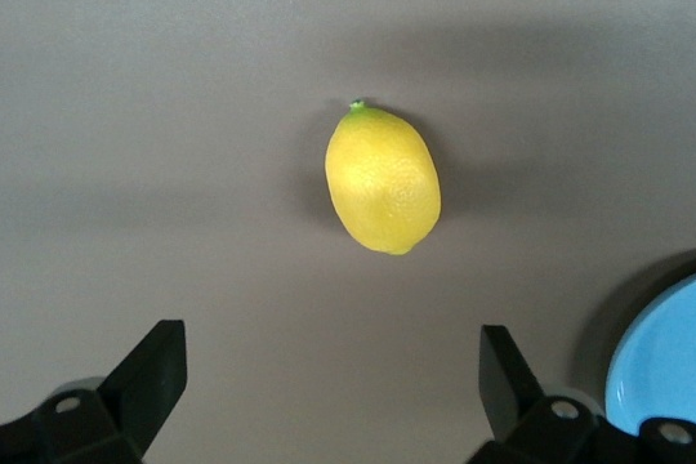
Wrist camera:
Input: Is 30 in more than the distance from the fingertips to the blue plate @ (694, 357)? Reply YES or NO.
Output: YES
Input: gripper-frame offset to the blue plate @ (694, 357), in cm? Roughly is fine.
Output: 25 cm to the right, 10 cm down and 19 cm forward
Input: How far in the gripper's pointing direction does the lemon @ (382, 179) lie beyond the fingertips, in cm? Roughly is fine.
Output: Around 11 cm
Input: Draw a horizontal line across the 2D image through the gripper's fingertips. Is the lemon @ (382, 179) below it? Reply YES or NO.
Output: NO
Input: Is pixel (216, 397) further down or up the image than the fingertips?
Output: Down
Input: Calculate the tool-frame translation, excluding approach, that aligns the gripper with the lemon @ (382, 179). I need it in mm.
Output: 19 mm to the right and 42 mm up
